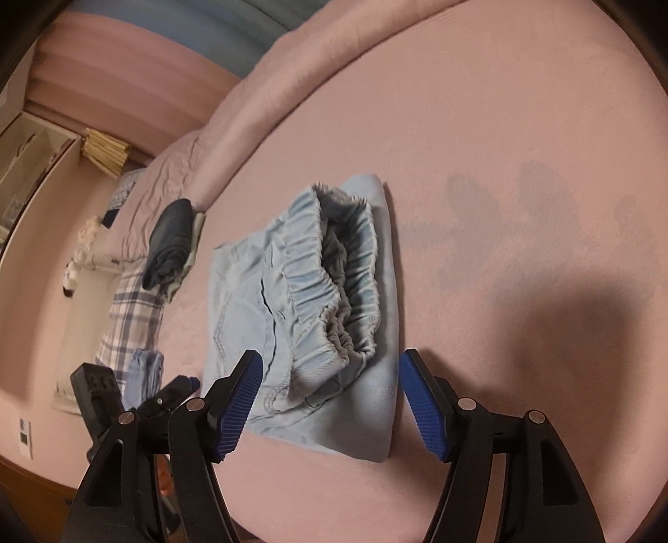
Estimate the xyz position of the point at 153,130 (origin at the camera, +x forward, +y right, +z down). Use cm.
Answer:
(87.5, -88.2, -76.5)

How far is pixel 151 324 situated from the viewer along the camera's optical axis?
579 millimetres

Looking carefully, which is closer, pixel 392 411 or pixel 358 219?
pixel 392 411

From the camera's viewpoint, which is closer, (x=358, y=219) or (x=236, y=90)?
(x=358, y=219)

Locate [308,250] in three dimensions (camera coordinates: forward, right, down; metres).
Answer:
(0.123, -0.011, -0.016)

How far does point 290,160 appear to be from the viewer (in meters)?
0.29

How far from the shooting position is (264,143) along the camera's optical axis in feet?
1.36

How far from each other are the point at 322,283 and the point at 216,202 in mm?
508

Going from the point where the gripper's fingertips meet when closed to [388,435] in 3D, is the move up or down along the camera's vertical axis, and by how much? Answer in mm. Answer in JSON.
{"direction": "down", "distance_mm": 37}

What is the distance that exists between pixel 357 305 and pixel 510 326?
0.08m

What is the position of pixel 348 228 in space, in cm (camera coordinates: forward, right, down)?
(14.7, 1.0, -3.2)

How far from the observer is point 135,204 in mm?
715

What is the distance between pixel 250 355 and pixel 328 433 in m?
0.06

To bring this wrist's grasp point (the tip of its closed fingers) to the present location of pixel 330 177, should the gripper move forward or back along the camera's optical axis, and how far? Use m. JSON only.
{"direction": "forward", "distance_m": 0.086}

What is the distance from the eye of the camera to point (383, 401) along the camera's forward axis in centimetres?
11.4

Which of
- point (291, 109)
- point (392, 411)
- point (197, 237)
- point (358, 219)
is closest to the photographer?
point (392, 411)

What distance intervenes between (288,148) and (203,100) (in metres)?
0.96

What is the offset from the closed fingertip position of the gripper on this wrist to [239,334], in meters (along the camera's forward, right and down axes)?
(0.078, -0.080, 0.006)

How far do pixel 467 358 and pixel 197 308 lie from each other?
38.8 centimetres

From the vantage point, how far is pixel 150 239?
54.1 cm

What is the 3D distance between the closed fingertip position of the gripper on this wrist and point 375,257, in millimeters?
56

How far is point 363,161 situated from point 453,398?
0.18 metres

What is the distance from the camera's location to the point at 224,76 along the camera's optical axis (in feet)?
2.46

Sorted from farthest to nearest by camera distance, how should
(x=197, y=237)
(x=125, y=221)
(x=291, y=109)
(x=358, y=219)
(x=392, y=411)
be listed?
(x=125, y=221) → (x=197, y=237) → (x=291, y=109) → (x=358, y=219) → (x=392, y=411)

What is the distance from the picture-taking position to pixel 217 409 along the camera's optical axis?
68mm

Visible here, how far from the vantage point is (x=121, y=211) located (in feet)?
2.30

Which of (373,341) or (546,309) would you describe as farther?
(373,341)
